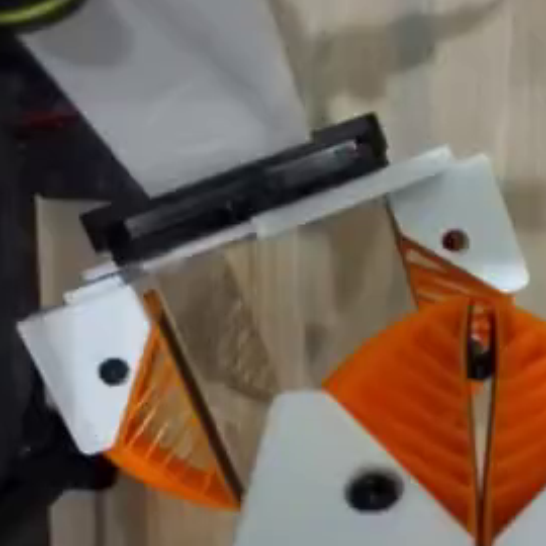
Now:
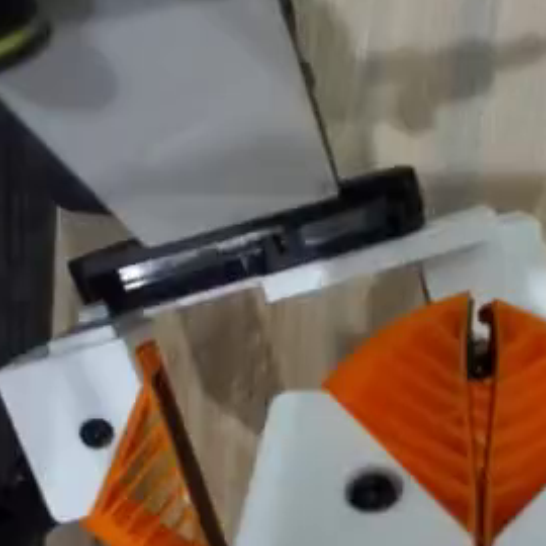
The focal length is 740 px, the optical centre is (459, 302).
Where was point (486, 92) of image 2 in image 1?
[430, 60]
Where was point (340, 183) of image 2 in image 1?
[313, 129]
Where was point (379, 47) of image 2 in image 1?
[329, 27]
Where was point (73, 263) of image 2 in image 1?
[85, 216]
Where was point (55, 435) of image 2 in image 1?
[77, 375]
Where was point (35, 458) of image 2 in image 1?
[60, 396]
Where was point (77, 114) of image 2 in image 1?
[94, 71]
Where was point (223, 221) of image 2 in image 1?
[213, 168]
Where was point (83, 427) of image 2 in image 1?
[102, 367]
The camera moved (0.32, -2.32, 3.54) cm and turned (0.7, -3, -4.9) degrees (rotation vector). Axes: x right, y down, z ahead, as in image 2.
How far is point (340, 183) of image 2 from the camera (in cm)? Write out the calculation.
Same point in image 1: (313, 129)
Lens distortion: small
With the camera's turn undone = (313, 129) rotated by (-0.7, 3, 4.9) degrees = (368, 130)
Disparity in y = 130 − 183 = -53 px
Pixels from centre = 130 − 302 = -172 px
Depth = (focal length × move down − pixels from centre × move ahead) / disparity = (740 × (-2.32) − (-172) × 3.54) / (-53) = (-1716.8 − (-608.88)) / (-53) = -1107.92 / (-53) = 20.9 cm
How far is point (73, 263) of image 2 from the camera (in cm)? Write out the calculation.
Same point in image 1: (85, 216)
Lens distortion: small
With the camera's turn undone = (85, 216) rotated by (-0.7, 3, 4.9) degrees = (141, 198)
Disparity in x = 141 − 73 = 68 px
Pixels from centre = 141 − 459 = -318 px
Depth = (focal length × move right − pixels from centre × move ahead) / disparity = (740 × 0.32 − (-318) × 3.54) / 68 = (236.8 − (-1125.72)) / 68 = 1362.52 / 68 = 20.0 cm
